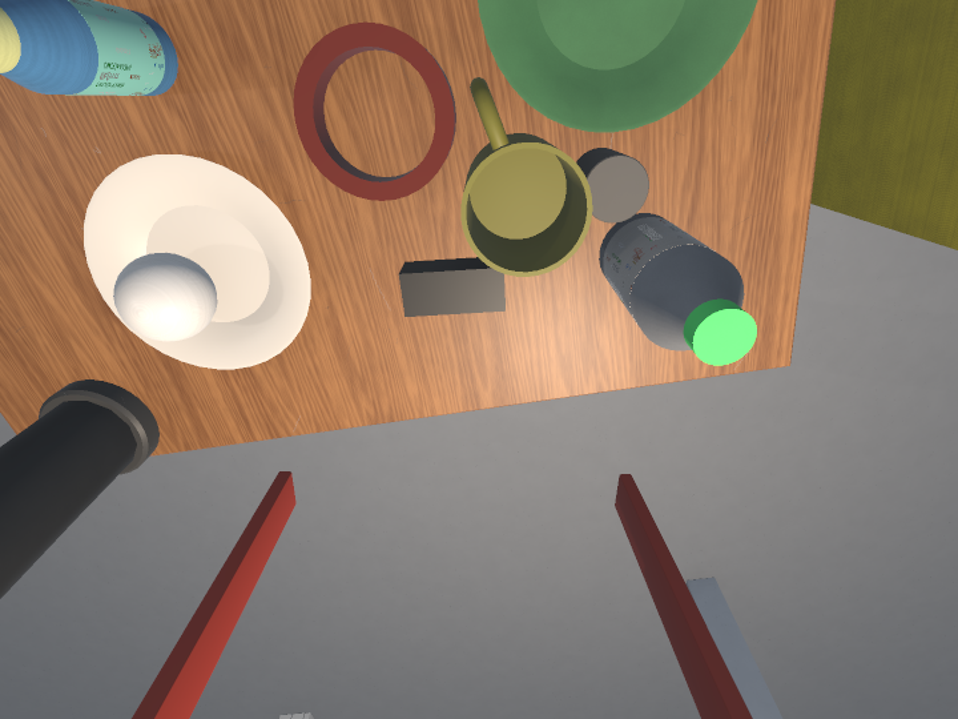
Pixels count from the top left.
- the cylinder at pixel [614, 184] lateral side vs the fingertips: Right.
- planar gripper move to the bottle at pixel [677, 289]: 11.1 centimeters right, 1.1 centimeters up.
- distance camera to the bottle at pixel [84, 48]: 24.6 centimeters.
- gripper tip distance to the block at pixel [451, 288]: 24.7 centimeters.
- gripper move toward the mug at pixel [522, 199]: 4.0 centimeters right, 4.6 centimeters up, 26.7 centimeters forward.
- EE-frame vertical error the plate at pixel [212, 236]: 2.0 centimeters up.
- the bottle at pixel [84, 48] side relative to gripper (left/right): Left.
